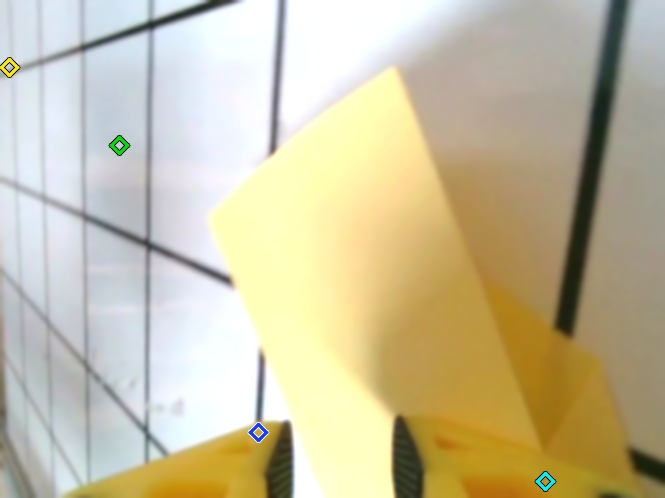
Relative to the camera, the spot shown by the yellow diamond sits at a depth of 454 mm.
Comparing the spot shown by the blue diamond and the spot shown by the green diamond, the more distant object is the spot shown by the green diamond.
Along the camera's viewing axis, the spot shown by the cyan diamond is 65 mm out.
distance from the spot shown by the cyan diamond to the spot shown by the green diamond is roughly 259 mm
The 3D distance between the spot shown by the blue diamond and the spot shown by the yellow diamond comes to 502 mm.
